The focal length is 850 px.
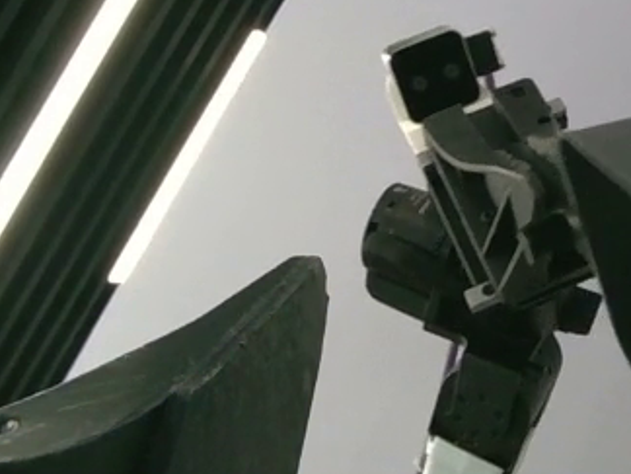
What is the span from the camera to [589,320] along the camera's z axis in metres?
0.468

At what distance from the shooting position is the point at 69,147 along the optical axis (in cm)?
293.4

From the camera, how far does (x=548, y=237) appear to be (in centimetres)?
33.0

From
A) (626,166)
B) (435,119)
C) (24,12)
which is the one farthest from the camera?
(24,12)

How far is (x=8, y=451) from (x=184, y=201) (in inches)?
40.42

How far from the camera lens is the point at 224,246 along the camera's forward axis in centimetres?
106.9

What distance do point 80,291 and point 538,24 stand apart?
2.833 meters

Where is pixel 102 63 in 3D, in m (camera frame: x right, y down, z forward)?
(-0.648, -0.548, 2.801)

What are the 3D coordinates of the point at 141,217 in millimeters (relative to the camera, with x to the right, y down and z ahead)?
(-646, -82, 3474)

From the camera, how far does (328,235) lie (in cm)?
102.5

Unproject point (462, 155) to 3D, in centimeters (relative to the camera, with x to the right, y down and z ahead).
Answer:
(6.6, -3.7, 37.5)

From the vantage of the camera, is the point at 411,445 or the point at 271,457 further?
the point at 411,445

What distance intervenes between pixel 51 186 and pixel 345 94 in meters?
2.157

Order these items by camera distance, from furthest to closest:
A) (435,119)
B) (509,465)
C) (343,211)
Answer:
(343,211)
(509,465)
(435,119)

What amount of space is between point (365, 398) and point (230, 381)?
3.062 ft

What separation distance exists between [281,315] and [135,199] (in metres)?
3.327

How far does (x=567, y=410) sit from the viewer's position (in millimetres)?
939

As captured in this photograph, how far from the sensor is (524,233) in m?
0.332

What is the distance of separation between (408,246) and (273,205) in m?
0.569

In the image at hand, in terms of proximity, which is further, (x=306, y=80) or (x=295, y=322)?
(x=306, y=80)

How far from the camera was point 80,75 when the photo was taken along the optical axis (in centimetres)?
271.7

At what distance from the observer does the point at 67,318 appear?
352.3 cm

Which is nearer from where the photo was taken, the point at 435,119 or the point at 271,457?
the point at 271,457
